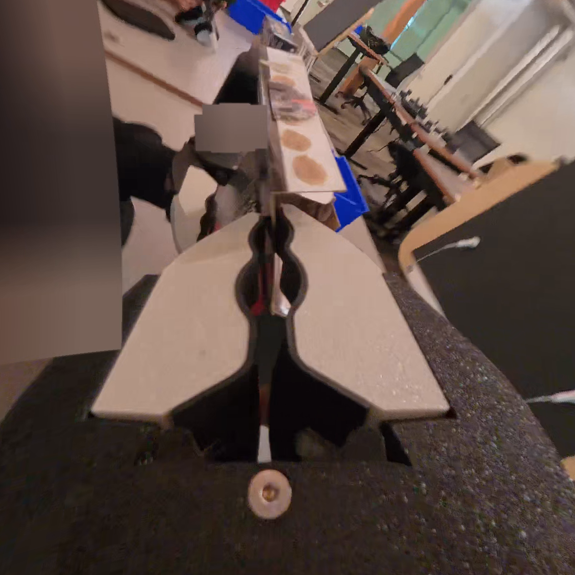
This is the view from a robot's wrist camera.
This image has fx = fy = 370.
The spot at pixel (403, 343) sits 79 mm from the camera.
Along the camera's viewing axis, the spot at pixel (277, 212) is 120 mm out.
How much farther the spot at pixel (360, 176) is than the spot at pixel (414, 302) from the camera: 3168 mm.
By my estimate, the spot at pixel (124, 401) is 68 mm from the camera.
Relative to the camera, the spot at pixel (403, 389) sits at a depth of 71 mm.
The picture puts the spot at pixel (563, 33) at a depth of 4616 mm.
